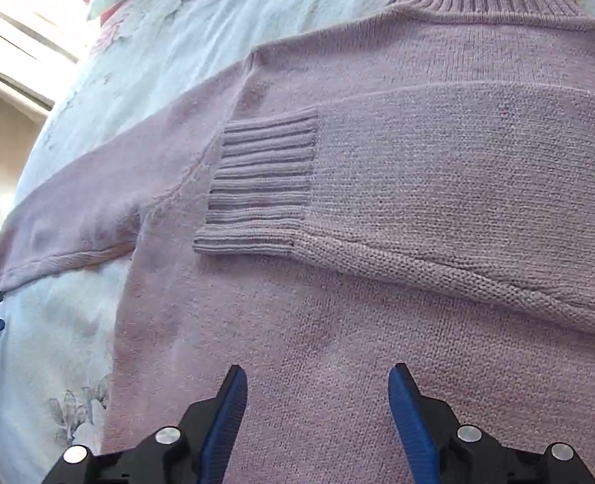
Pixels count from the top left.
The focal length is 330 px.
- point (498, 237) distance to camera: 12.3 cm
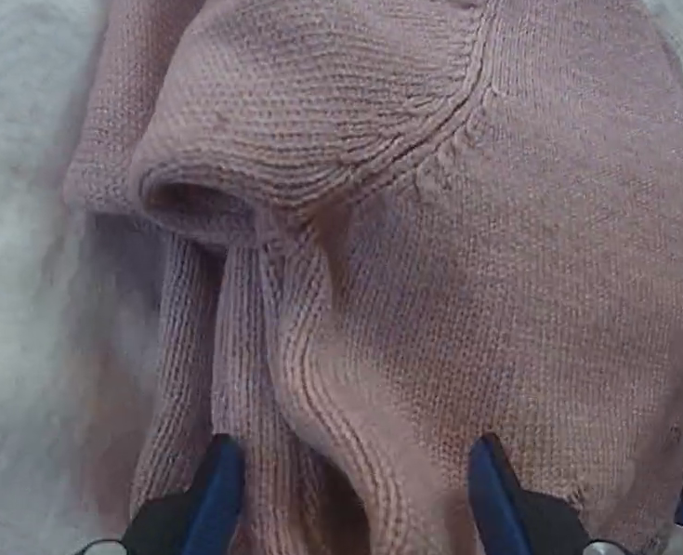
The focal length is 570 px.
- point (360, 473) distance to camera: 10.6 cm
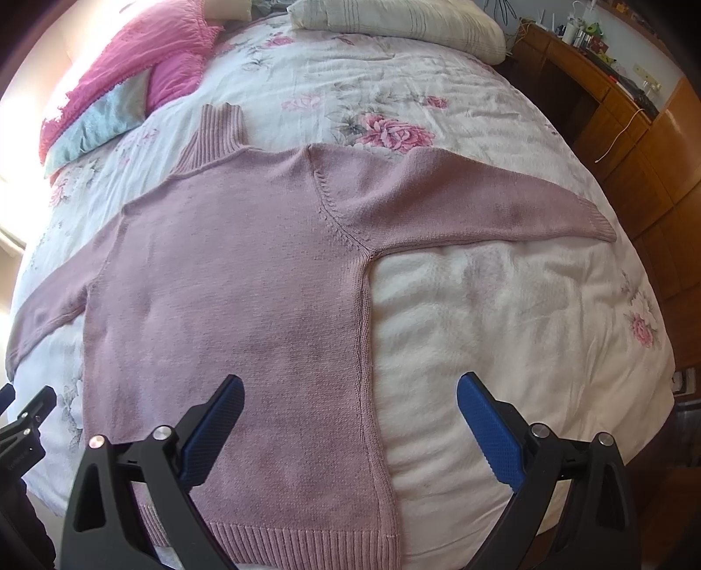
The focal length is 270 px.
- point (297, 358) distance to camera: 25.5 cm
